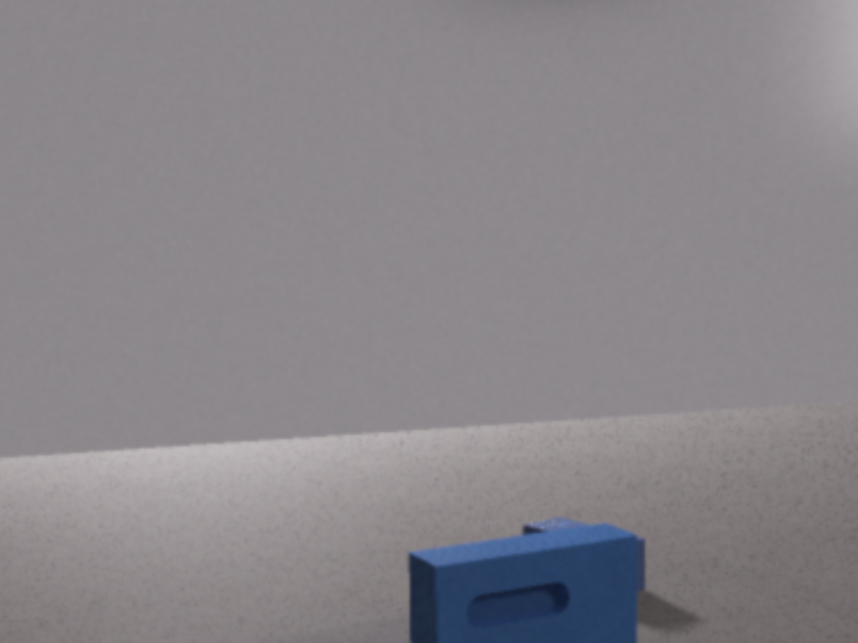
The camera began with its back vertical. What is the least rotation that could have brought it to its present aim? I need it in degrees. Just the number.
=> 7
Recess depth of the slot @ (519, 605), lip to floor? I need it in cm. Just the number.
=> 1.2
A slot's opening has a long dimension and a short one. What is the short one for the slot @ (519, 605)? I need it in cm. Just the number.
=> 1.9
